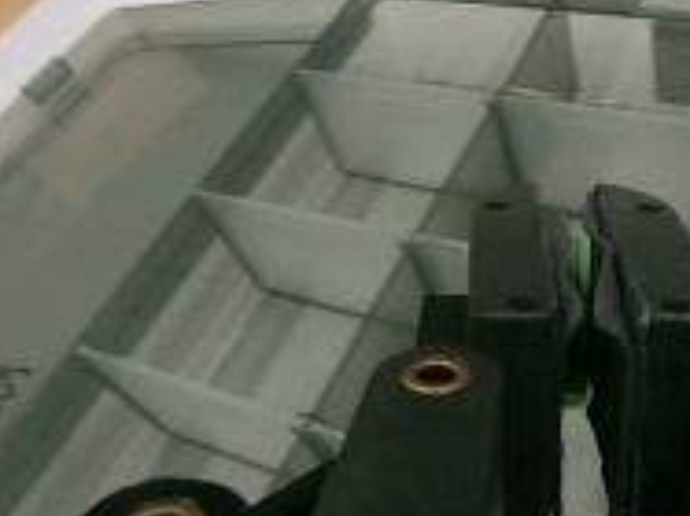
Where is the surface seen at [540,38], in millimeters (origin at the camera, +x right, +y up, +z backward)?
(54, 61, -216)

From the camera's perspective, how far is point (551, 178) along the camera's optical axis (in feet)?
0.707

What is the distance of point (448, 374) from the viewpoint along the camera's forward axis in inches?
3.04

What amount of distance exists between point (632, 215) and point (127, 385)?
133 mm

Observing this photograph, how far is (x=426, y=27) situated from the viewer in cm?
25.9

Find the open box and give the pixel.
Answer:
[101,270]

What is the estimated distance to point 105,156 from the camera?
0.308 metres

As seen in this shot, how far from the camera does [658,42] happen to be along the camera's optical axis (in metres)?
0.218

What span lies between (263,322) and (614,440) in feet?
0.517

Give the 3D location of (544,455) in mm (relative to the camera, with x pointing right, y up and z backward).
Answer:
(21, -21, -83)

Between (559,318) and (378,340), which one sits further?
(378,340)

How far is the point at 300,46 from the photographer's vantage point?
30.1 cm

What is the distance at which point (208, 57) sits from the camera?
0.326 metres

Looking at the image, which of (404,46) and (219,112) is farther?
(219,112)

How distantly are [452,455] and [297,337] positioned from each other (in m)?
0.163

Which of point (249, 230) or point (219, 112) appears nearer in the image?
point (249, 230)

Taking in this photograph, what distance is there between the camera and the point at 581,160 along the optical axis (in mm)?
204
